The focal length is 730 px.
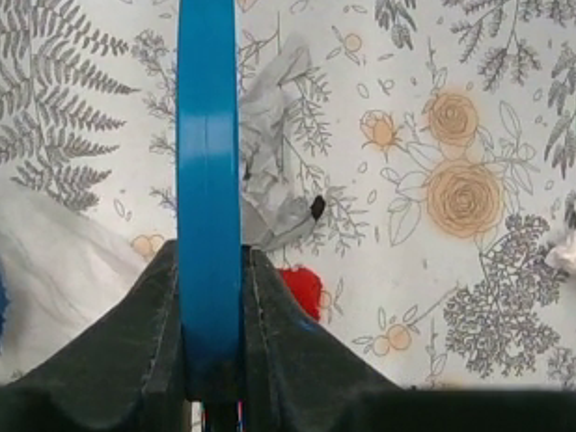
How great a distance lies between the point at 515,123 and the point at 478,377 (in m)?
0.131

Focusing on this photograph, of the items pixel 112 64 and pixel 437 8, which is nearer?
pixel 112 64

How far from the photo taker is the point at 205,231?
0.338ft

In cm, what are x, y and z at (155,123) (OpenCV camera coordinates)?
(-6.7, -4.6, 36.1)

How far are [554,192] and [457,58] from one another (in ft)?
0.280

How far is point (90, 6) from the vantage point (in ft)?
1.179

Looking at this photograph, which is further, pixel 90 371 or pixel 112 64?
pixel 112 64

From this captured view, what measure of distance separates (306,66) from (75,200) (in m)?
0.135

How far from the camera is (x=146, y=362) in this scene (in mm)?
87

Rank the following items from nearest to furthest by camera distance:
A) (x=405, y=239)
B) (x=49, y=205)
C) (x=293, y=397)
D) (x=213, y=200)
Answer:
(x=293, y=397), (x=213, y=200), (x=49, y=205), (x=405, y=239)

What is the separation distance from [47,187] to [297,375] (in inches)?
11.61

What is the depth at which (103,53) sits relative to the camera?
1.178ft

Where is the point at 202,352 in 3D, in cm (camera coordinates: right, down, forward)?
(-1.3, 2.0, 10.8)

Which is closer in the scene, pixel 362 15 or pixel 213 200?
pixel 213 200

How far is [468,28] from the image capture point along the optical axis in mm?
388

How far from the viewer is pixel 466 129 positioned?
1.262 feet

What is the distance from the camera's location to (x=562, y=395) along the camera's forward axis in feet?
0.117

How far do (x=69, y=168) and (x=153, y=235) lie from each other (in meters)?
0.053

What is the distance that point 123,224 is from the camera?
35.6 cm

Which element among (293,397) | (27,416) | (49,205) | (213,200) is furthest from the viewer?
(49,205)

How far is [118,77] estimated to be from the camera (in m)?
0.359

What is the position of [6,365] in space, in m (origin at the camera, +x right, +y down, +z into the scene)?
(-0.135, 0.072, 0.342)

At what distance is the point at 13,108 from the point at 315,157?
153 mm
